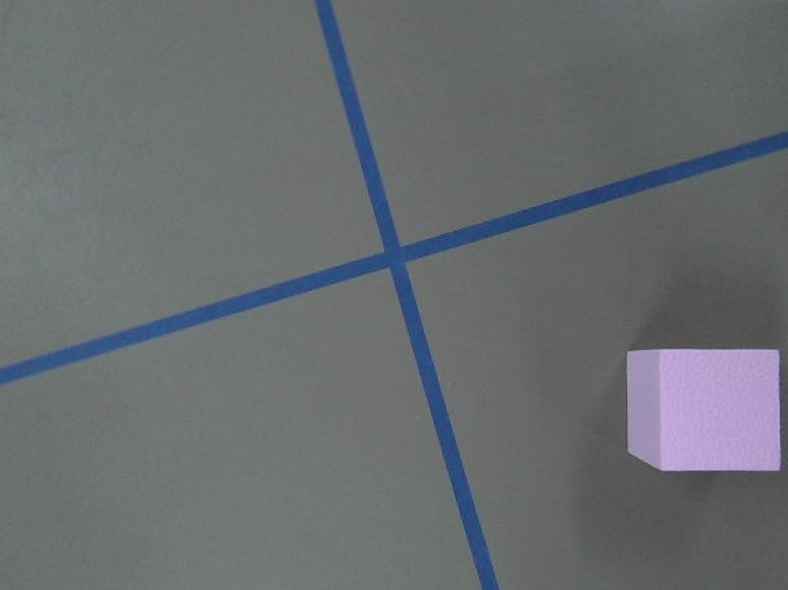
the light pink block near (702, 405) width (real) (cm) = 7.9
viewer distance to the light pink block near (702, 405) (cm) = 32.0
